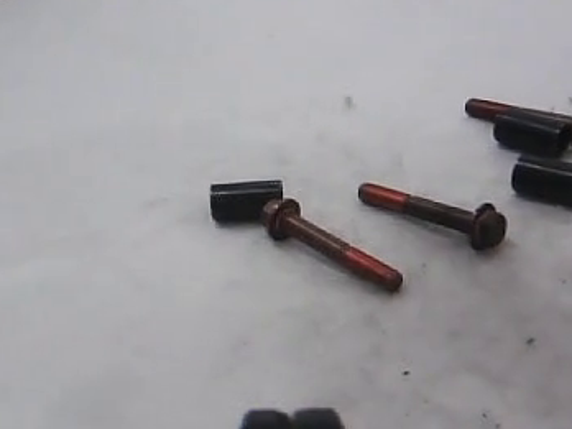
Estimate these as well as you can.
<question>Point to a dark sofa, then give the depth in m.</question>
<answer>I can't find the dark sofa in this picture.</answer>
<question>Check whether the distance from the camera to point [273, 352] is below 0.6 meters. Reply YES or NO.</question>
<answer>YES</answer>
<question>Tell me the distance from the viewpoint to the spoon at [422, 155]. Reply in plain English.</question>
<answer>I'd need a view that shows the spoon, and this one doesn't.</answer>
